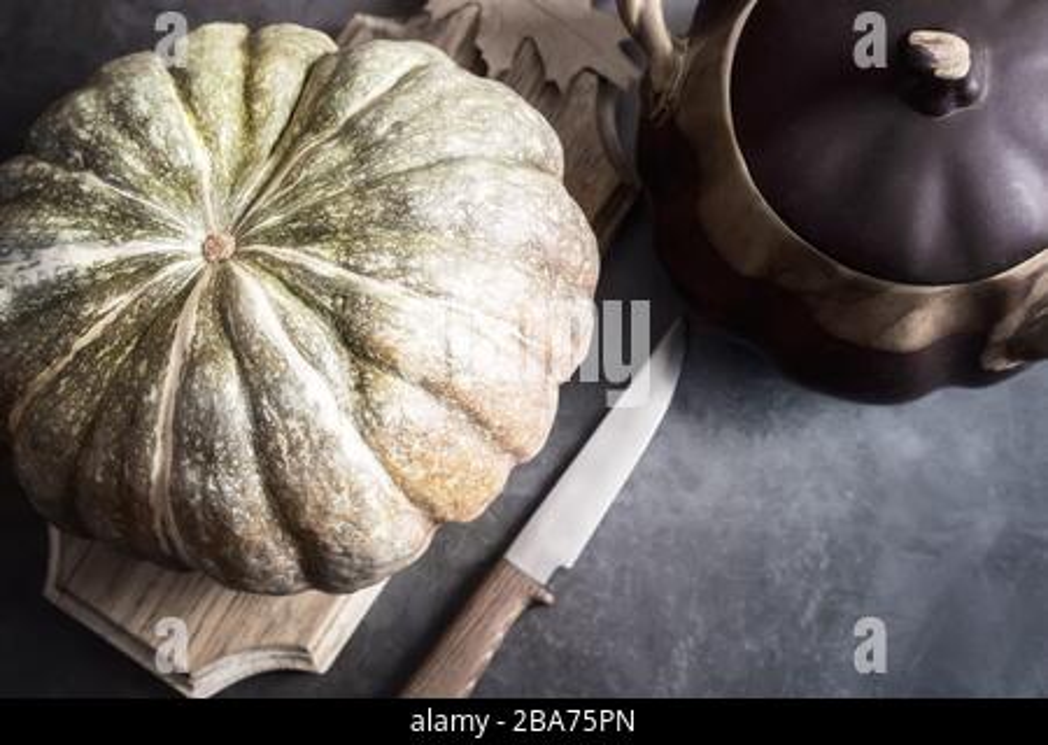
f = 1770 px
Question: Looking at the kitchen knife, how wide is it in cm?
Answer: 2.8 centimetres, roughly.

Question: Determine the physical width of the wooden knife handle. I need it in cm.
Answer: 2.6 centimetres wide.

